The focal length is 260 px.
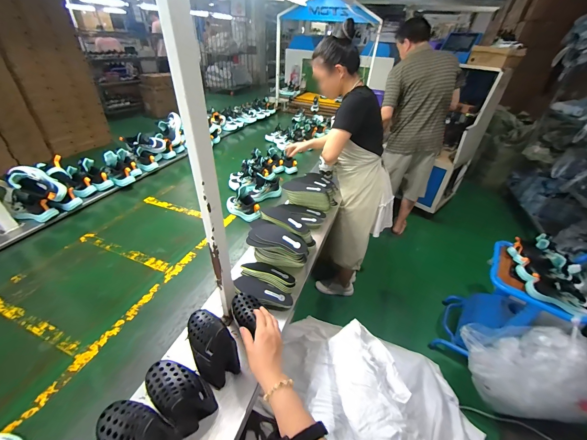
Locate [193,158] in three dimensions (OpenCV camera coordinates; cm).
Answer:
(-16.3, -9.9, 41.5)

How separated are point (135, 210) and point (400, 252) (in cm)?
180.9

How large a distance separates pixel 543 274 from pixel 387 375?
0.781 m

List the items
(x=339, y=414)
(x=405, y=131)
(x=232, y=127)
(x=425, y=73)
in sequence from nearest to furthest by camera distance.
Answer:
(x=339, y=414), (x=425, y=73), (x=405, y=131), (x=232, y=127)

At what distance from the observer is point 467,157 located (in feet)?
7.064

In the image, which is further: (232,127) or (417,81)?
(232,127)

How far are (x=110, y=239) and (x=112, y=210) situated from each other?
345 mm

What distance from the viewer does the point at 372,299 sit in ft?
4.968

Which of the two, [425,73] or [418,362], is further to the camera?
[425,73]

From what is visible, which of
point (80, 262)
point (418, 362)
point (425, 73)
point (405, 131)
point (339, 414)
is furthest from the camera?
point (405, 131)

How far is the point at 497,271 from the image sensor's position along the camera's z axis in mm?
1094

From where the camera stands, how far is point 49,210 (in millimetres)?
962

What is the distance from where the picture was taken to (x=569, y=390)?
91.8 centimetres

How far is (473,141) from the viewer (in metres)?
2.050

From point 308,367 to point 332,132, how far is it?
865 millimetres

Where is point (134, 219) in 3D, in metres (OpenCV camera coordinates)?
(-0.660, -0.004, 1.062)

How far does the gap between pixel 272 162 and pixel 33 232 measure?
102.7 cm

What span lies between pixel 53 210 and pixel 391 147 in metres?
1.879

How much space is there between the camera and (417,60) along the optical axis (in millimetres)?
1525

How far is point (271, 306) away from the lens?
2.297 feet

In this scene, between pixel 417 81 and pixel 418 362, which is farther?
pixel 417 81

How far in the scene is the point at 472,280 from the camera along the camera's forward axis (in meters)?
1.685

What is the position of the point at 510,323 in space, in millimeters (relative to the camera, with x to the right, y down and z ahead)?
(918, 436, 1080)
